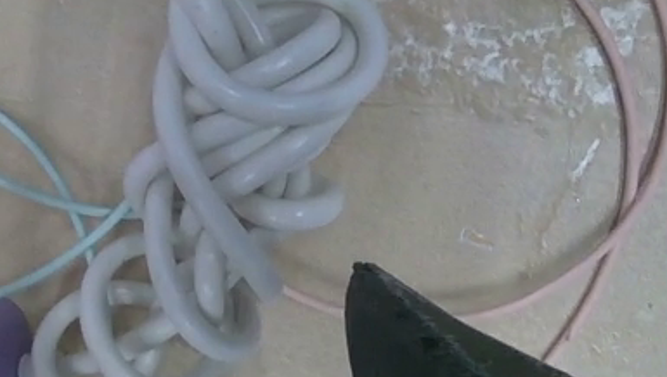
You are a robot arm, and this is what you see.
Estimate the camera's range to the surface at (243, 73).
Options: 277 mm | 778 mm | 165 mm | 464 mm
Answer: 165 mm
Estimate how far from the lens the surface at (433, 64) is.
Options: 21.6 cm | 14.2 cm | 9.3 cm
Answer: 21.6 cm
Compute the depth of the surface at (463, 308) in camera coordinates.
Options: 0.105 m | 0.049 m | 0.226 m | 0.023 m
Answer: 0.226 m
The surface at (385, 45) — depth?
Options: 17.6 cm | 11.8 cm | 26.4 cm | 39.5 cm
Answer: 17.6 cm
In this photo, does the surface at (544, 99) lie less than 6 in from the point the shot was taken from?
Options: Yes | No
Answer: No
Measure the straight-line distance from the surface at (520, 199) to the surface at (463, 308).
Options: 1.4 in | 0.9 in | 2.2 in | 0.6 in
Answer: 1.4 in
